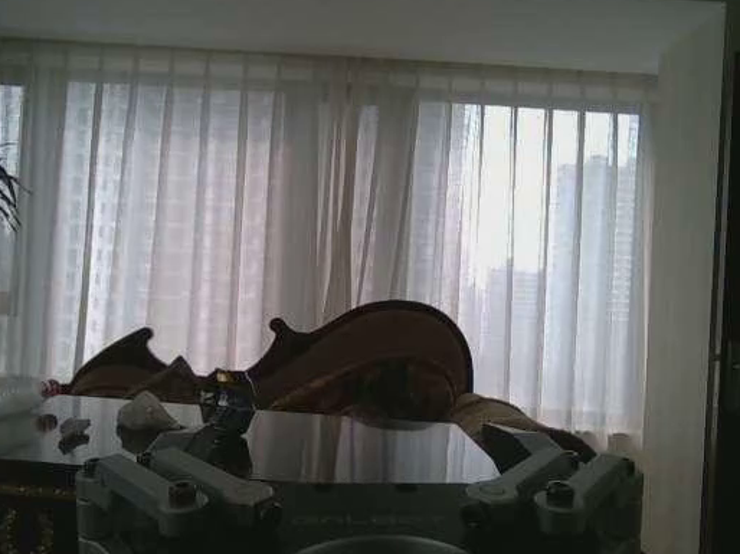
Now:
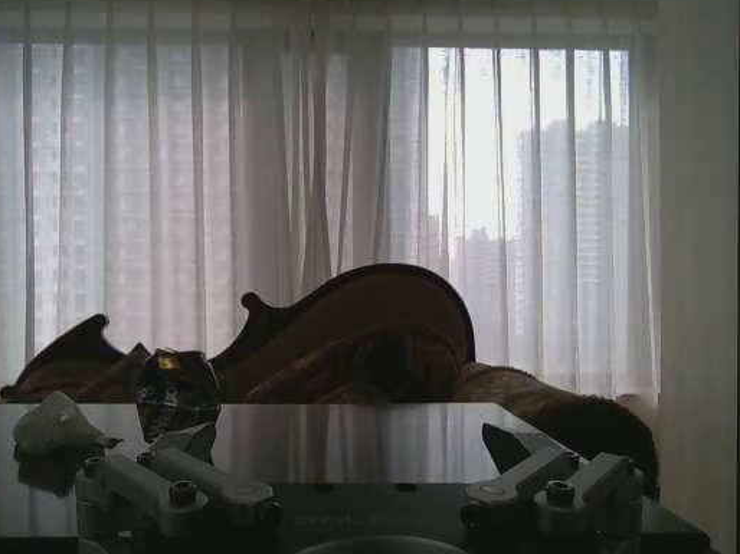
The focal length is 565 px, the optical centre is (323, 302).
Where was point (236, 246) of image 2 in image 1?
[268, 273]
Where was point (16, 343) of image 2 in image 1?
[68, 347]
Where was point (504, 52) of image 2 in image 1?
[521, 112]
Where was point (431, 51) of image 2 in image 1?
[454, 107]
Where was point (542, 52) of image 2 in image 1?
[556, 113]
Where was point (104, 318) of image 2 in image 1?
[150, 332]
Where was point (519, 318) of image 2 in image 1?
[521, 355]
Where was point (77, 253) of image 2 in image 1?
[127, 273]
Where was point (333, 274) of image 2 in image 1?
[352, 303]
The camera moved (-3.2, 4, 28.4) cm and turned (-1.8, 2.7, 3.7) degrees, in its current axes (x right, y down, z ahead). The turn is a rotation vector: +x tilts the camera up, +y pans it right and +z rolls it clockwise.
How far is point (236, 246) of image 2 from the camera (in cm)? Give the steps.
Same point in image 1: (268, 273)
Lens distortion: small
Without the rotation = (268, 273) rotated by (1.8, -2.7, -3.7) degrees = (239, 259)
Shift in y = 259 - 246 = 13 px
Pixels from centre = 259 - 302 = -43 px
Depth = (focal length · move down - pixels from centre · move ahead) / shift = (565 · 4 - (-43) · 28.4) / 13 = (2260 - (-1221.2)) / 13 = 3481.2 / 13 = 267.8 cm
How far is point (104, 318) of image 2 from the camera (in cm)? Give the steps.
Same point in image 1: (150, 332)
Lens distortion: small
Without the rotation = (150, 332) rotated by (1.8, -2.7, -3.7) degrees = (123, 327)
Shift in x = 123 - 104 = 19 px
Pixels from centre = 123 - 323 = -200 px
Depth = (focal length · move right - pixels from centre · move ahead) / shift = (565 · (-3.2) - (-200) · 28.4) / 19 = (-1808 - (-5680)) / 19 = 3872 / 19 = 203.8 cm
